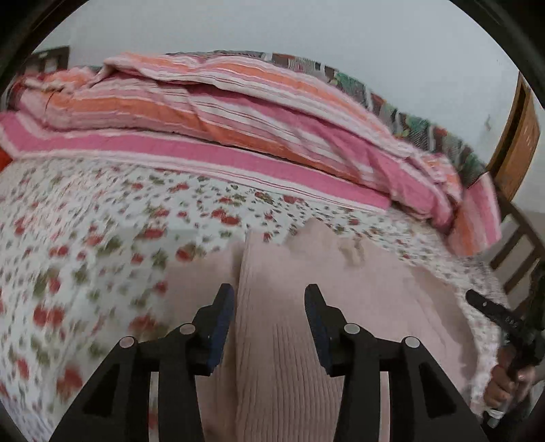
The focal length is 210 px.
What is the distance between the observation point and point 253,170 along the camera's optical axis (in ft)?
1.21

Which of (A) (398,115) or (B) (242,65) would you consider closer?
(B) (242,65)

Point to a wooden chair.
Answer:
(518, 238)

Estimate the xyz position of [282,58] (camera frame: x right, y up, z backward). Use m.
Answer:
(0.032, 0.448, -0.385)

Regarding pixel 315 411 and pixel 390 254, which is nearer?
pixel 315 411

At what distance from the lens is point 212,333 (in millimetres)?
76

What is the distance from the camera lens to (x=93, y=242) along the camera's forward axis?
6.57 inches

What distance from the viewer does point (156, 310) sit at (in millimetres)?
148

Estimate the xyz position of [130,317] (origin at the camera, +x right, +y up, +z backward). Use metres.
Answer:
(-0.112, -0.066, -0.133)

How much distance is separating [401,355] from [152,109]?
47.7 centimetres

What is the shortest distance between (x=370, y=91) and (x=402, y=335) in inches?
25.09

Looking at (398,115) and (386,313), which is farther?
(398,115)

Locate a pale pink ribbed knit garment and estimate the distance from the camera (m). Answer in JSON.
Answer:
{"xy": [279, 340], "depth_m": 0.145}

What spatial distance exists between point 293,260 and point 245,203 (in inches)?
5.06

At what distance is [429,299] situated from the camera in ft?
0.79

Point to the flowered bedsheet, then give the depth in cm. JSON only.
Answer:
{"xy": [102, 238], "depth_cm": 17.5}

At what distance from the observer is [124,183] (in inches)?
9.88

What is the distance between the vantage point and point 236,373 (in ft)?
0.38

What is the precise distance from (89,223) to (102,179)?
0.342 feet

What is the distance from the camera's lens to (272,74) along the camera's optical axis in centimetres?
33.3
